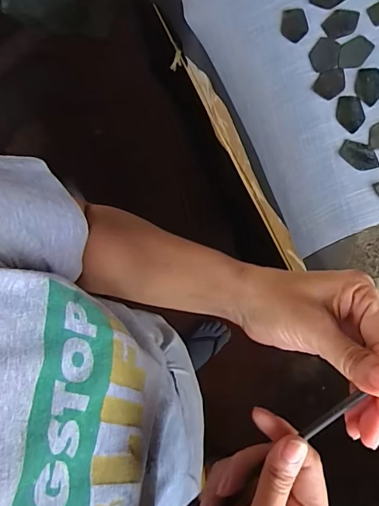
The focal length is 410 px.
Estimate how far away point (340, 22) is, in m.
0.581
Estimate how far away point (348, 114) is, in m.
0.558
